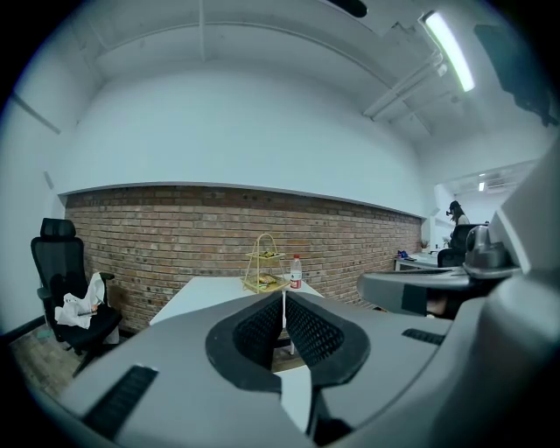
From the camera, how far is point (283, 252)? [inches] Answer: About 42 in.
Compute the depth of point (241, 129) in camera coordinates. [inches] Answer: It's about 34 in away.
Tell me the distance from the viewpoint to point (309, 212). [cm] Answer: Approximately 116 cm.
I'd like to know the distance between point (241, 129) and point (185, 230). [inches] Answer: Roughly 35 in.
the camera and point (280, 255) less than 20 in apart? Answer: no
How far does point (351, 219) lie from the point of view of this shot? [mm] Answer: I'd estimate 1302 mm.
